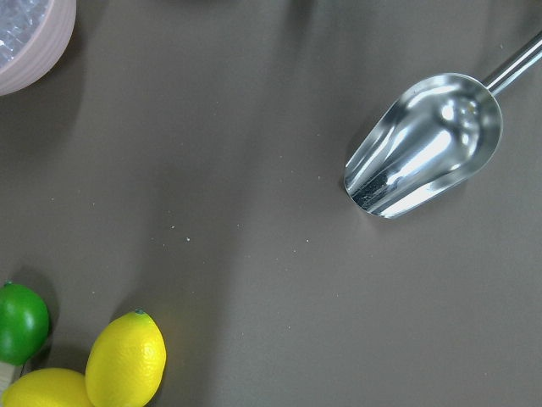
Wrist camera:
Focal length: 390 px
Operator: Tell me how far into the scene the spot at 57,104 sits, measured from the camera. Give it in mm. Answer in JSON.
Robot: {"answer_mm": 390}
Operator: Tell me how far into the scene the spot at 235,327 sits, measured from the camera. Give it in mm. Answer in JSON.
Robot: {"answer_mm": 385}
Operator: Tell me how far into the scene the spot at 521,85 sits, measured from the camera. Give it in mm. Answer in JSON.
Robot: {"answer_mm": 388}
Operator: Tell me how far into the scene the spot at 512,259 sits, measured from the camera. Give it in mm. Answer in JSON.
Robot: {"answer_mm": 384}
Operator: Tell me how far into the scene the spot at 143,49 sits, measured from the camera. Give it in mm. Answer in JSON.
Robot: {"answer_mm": 390}
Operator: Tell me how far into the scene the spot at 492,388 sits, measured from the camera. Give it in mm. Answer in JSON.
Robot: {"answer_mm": 382}
